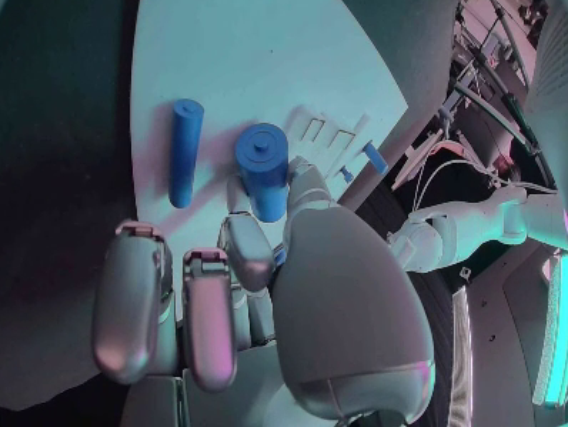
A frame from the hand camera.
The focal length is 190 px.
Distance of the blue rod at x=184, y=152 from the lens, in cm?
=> 8.0 cm
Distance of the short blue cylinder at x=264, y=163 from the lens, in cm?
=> 11.0 cm
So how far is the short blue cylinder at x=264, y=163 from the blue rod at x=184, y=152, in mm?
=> 47 mm
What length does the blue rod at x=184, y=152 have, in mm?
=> 48 mm
